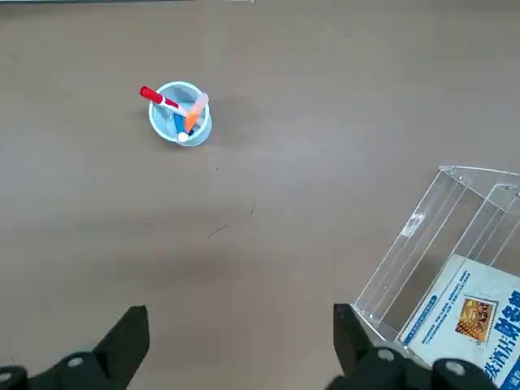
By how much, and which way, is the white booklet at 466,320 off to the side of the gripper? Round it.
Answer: right: 0.30 m
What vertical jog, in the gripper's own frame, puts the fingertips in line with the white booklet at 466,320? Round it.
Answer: down: 0.15 m
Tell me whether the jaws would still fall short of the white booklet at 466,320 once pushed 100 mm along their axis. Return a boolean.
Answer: true
